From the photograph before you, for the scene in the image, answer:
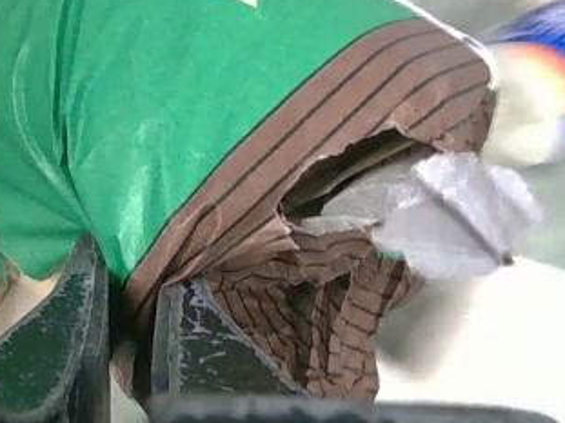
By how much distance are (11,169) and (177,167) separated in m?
0.04

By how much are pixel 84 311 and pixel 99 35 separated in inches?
2.28

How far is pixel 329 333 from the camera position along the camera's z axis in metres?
0.16

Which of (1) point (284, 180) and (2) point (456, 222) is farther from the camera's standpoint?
(2) point (456, 222)

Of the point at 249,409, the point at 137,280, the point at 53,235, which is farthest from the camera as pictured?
the point at 53,235

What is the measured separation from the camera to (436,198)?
142 millimetres

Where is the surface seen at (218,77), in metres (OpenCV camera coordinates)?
(-0.011, -0.024, 0.125)

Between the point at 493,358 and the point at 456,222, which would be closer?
the point at 456,222

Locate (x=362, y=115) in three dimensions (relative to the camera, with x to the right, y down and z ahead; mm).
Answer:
(14, -17, 129)

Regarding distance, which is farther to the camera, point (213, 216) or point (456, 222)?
point (456, 222)

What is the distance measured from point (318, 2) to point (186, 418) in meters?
0.11

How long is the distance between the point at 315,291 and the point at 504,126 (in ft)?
1.50

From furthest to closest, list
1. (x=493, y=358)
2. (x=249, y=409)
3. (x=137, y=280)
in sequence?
(x=493, y=358) > (x=137, y=280) > (x=249, y=409)

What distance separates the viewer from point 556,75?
539 mm

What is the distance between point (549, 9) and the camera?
0.59 metres

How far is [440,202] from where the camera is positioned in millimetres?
143

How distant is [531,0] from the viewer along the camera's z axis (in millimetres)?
690

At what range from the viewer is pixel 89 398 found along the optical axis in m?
0.07

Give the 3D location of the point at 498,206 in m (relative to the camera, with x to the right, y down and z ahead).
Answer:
(0.042, -0.001, 0.146)

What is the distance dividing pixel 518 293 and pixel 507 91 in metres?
0.16

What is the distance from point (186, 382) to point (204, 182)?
0.157 ft

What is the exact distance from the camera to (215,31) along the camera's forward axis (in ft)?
0.42

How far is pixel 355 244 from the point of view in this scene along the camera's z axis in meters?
0.15
